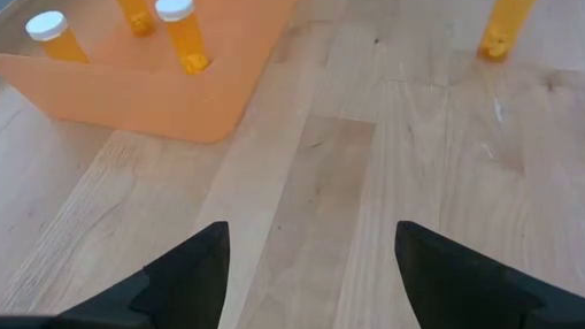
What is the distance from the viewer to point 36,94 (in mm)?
262

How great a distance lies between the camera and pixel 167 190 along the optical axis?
0.240 metres

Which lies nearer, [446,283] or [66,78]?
[446,283]

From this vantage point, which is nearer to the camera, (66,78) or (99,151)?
(66,78)

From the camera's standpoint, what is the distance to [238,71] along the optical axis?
0.248 metres

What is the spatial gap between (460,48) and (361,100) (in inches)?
3.80

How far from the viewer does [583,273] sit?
0.190 metres

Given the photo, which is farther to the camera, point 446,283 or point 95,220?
point 95,220

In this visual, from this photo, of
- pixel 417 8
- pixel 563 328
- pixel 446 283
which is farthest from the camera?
pixel 417 8

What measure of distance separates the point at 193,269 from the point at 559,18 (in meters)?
0.362

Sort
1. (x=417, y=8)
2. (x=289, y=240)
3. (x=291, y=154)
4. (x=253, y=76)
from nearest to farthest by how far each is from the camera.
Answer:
(x=289, y=240)
(x=291, y=154)
(x=253, y=76)
(x=417, y=8)

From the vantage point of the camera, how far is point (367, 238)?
210 millimetres

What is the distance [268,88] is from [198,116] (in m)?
0.074

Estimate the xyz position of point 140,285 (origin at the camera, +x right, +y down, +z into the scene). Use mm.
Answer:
(-28, 22, 66)

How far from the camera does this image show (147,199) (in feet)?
0.776

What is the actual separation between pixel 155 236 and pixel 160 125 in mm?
79

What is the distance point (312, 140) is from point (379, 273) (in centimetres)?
9.9

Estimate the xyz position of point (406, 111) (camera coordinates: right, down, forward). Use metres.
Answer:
(0.080, -0.037, 0.265)

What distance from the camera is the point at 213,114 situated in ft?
0.774

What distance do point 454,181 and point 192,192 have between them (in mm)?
163

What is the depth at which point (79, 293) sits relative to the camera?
202 mm

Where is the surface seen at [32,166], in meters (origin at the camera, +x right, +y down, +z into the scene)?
(-0.187, 0.001, 0.261)

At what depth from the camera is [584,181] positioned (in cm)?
22.1
